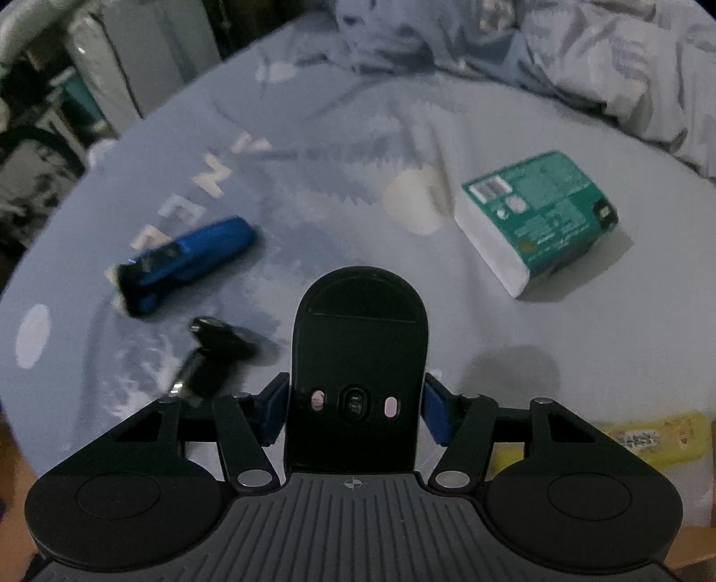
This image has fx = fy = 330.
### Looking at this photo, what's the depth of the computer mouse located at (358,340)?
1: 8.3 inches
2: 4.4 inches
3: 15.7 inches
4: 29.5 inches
2

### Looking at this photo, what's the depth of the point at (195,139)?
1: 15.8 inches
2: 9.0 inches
1

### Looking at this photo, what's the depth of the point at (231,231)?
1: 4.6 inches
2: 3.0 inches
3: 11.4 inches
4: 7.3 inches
3

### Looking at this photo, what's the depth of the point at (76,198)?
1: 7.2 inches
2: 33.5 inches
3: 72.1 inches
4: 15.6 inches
4

